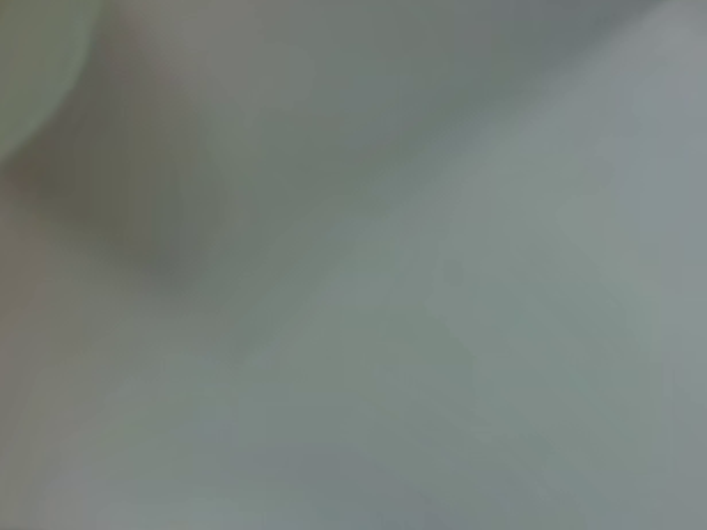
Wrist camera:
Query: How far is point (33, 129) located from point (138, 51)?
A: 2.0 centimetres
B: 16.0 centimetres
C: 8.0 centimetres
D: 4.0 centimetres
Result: A
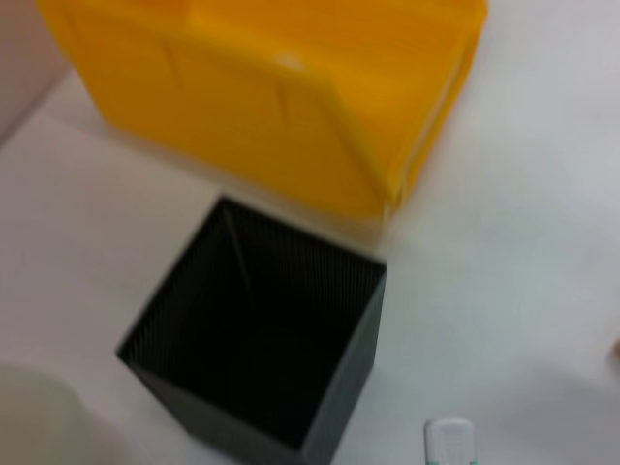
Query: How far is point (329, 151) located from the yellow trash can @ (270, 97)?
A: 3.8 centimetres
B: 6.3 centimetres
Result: A
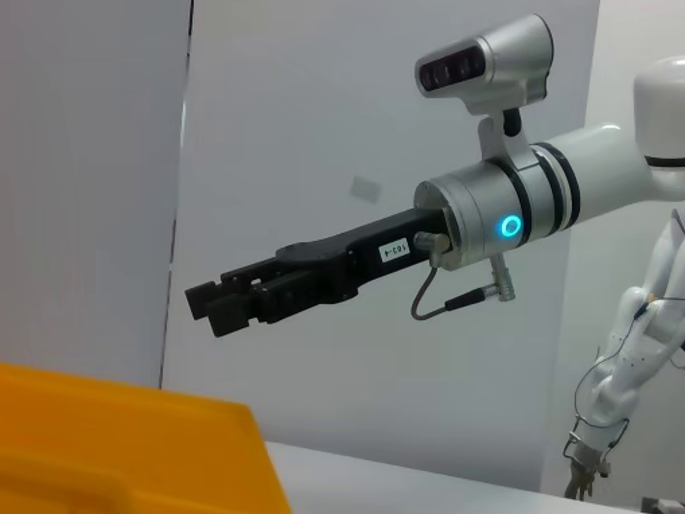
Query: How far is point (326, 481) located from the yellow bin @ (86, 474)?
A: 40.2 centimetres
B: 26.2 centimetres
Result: A
